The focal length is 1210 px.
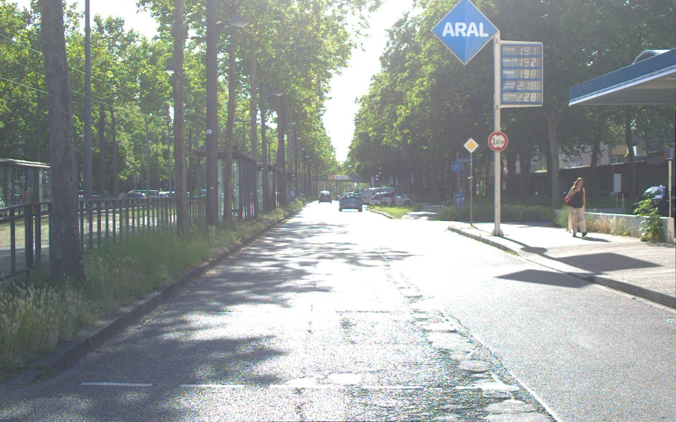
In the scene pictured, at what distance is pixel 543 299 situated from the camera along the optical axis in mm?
17258

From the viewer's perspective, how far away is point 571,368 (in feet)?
34.2

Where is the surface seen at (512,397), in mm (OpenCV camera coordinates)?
(1332, 1431, 9073)

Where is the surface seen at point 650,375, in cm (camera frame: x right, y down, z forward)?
(265, 141, 1017)

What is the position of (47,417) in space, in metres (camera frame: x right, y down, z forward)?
(-1.89, 1.37, 7.89)

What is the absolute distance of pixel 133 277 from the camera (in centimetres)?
1465

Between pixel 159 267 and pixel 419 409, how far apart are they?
10566 millimetres

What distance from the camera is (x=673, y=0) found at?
60.9 meters

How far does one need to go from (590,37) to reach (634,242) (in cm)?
3076

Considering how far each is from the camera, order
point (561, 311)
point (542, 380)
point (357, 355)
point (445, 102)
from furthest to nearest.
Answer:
point (445, 102) → point (561, 311) → point (357, 355) → point (542, 380)

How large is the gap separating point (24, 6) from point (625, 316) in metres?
42.3

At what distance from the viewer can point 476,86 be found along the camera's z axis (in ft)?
248

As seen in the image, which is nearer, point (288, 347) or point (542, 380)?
point (542, 380)

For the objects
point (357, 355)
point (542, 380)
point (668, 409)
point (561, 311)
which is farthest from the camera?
point (561, 311)

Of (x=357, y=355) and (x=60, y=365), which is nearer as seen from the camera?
(x=60, y=365)

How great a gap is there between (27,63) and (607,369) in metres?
55.9

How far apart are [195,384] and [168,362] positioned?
125 centimetres

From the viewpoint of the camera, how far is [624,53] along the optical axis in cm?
6020

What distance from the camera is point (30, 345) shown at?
33.5ft

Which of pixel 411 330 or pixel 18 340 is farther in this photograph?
pixel 411 330

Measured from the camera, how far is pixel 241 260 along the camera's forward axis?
25.1m

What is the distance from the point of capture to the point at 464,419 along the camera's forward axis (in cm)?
814

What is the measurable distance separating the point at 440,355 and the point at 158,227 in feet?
40.6
